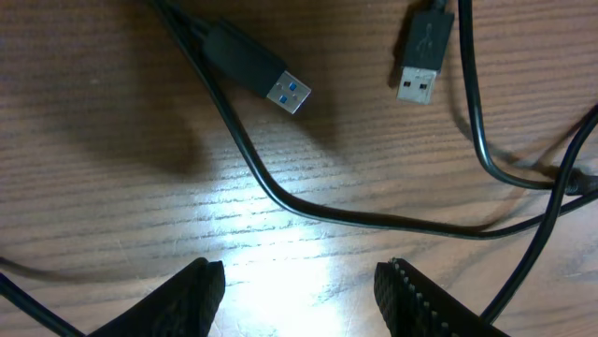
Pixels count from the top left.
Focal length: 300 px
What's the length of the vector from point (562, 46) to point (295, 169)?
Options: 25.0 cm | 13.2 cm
13.2 cm
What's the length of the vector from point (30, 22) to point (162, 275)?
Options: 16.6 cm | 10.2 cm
10.2 cm
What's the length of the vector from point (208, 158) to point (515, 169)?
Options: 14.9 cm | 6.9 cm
14.9 cm
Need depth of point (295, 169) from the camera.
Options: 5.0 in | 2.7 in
5.0 in
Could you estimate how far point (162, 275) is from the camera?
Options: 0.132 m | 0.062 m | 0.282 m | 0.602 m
0.132 m
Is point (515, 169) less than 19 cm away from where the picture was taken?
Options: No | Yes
Yes
